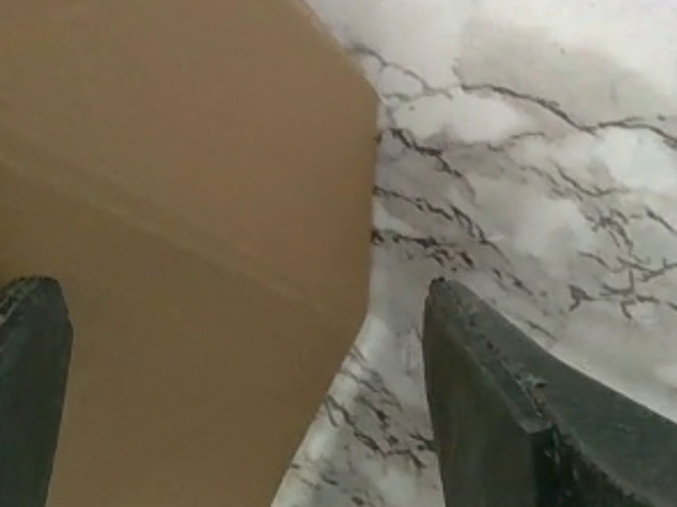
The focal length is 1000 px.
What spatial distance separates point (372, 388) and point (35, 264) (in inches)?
4.88

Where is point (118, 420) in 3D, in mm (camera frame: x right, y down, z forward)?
(-42, 31, 187)

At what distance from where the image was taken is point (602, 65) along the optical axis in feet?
0.815

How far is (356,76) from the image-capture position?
0.837ft

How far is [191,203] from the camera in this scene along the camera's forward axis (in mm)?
179

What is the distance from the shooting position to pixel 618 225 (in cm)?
24.0

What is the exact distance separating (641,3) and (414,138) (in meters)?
0.066

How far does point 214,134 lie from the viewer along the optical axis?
18.6 cm

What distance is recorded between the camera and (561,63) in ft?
0.830

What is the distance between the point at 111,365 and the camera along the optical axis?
0.177 metres

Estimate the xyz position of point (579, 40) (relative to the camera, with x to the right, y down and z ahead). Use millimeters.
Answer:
(61, -54, 252)

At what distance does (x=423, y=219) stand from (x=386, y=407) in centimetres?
4.9

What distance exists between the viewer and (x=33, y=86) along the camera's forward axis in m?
0.141

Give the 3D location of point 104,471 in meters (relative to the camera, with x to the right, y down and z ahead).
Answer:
(-0.045, 0.041, 0.192)

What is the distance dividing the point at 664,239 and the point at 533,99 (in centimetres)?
4.8

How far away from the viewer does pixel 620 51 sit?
0.247m

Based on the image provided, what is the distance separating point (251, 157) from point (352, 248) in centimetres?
5.7

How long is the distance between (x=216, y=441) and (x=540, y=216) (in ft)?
0.312

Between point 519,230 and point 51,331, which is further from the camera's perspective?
point 519,230
